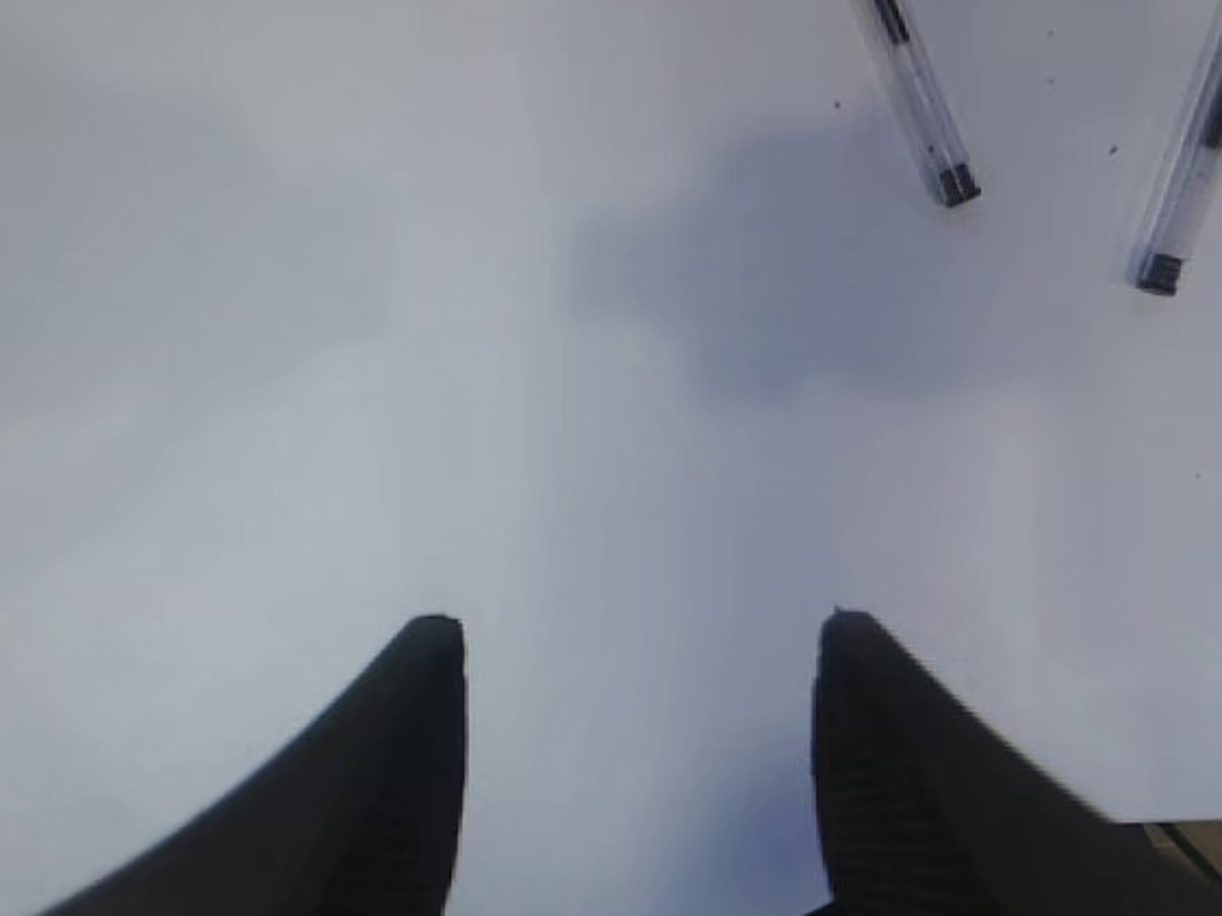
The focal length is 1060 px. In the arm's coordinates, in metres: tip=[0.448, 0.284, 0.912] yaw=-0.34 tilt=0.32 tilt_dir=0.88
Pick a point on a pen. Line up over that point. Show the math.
Pen: pixel (1166, 239)
Going straight down, the gripper lands at: (570, 505)
Offset right in the image ≈ 0.147 m
Offset up in the image ≈ 0.066 m
Image right, in the arm's axes = (cos(yaw), sin(yaw)) = (cos(-0.34), sin(-0.34)) = (0.943, -0.333)
Image up, in the arm's axes = (-sin(yaw), cos(yaw)) = (0.333, 0.943)
Move = offset right * image right + offset up * image up = 0.147 * (0.943, -0.333) + 0.066 * (0.333, 0.943) = (0.161, 0.013) m
Goal = tip + move = (0.448, 0.284) + (0.161, 0.013) = (0.609, 0.297) m
Length of the move = sqrt(0.161^2 + 0.013^2) = 0.162 m
Lined up before the move (within 0.02 m)? 0.162 >= 0.02, so no
